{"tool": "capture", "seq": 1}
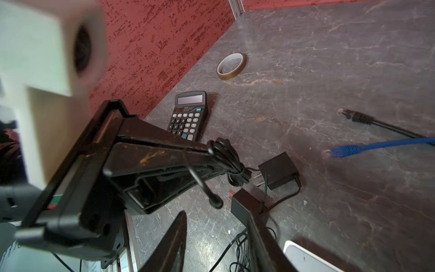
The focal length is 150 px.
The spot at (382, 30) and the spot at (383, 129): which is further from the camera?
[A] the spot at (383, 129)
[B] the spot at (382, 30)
[B] the spot at (382, 30)
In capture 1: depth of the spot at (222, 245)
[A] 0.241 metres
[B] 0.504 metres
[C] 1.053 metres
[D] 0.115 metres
[A] 0.241 metres
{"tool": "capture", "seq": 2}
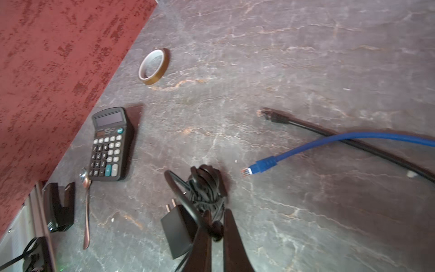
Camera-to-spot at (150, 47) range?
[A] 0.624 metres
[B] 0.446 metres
[B] 0.446 metres
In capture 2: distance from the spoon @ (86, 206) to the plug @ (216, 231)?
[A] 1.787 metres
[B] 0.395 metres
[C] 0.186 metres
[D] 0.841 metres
[B] 0.395 metres
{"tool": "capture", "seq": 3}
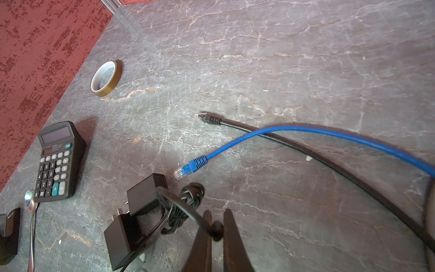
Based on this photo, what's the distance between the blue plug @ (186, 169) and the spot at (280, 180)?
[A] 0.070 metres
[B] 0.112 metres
[B] 0.112 metres
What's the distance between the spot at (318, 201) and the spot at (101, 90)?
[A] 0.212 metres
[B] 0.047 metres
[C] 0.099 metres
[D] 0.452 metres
[D] 0.452 metres
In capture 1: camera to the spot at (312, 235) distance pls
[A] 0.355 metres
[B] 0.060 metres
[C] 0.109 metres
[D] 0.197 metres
[D] 0.197 metres
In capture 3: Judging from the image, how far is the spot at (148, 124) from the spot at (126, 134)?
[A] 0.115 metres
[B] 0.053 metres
[B] 0.053 metres
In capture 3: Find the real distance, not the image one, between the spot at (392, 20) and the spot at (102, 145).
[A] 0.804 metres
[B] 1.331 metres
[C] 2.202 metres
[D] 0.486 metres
[D] 0.486 metres
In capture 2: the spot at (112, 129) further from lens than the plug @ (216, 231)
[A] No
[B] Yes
[B] Yes
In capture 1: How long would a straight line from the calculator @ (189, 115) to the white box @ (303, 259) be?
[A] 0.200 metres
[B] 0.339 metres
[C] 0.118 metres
[B] 0.339 metres
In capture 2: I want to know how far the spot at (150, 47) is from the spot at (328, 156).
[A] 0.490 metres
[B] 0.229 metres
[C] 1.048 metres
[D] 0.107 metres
[A] 0.490 metres
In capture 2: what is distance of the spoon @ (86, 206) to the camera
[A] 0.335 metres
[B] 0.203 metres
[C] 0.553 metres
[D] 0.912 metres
[A] 0.335 metres
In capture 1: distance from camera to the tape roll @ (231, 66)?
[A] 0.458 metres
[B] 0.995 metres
[A] 0.458 metres
